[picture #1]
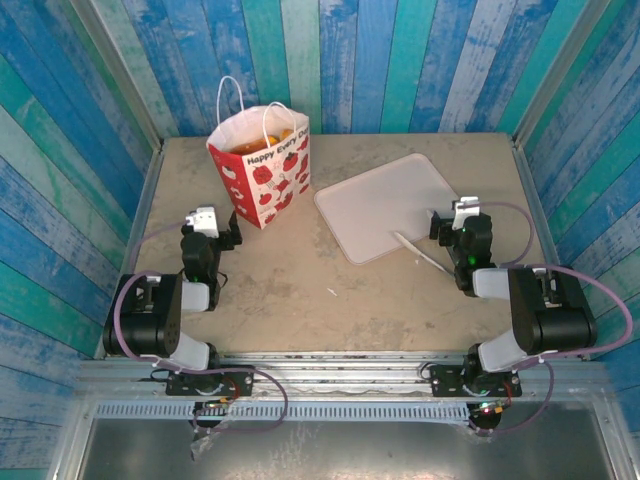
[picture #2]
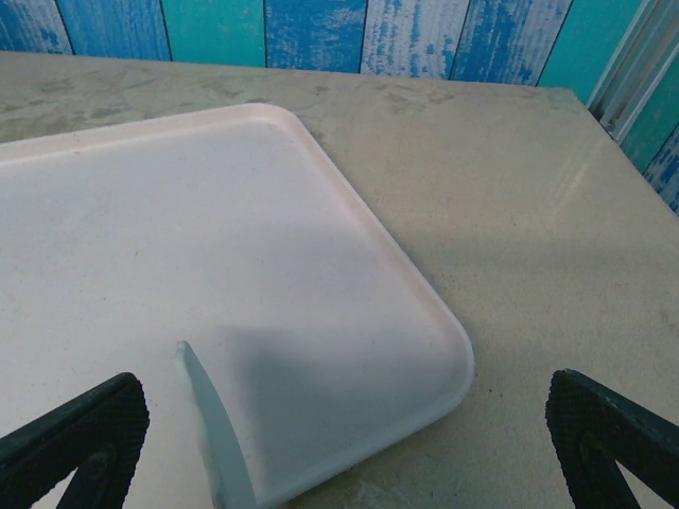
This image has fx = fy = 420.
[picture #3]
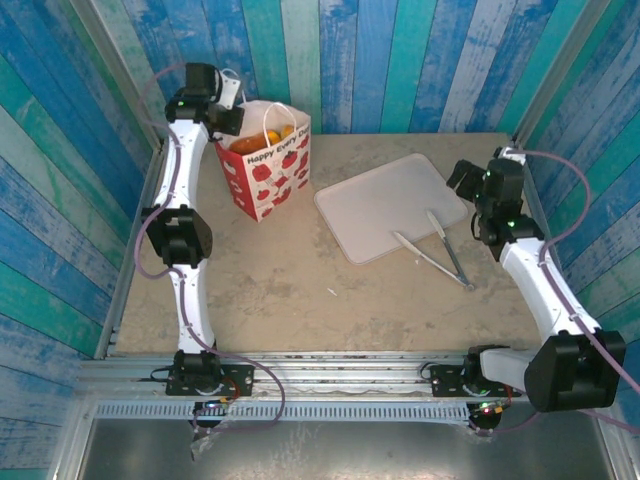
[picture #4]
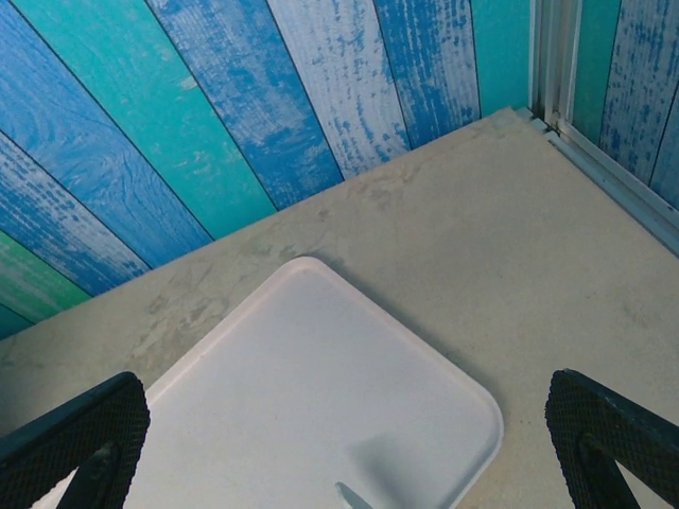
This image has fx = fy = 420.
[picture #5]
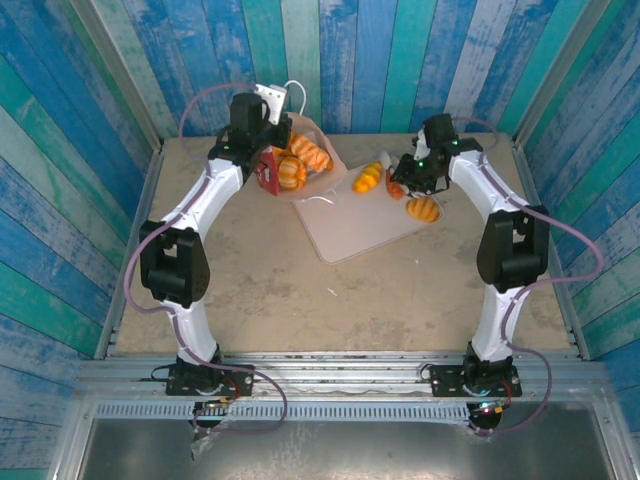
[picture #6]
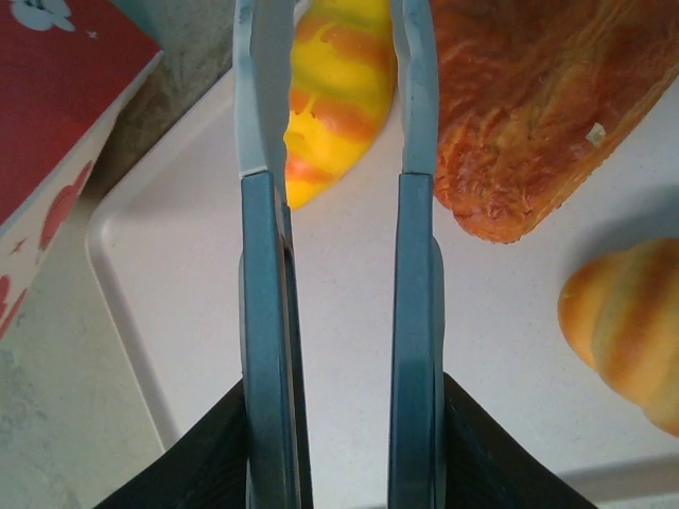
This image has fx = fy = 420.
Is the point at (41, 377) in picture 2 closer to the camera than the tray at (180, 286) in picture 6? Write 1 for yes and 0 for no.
1
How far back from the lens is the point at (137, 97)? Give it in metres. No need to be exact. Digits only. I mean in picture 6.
0.30
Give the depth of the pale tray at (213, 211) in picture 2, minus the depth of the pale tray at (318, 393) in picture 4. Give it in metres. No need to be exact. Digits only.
-0.10
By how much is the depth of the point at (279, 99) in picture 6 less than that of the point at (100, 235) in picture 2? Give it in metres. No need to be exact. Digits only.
0.14
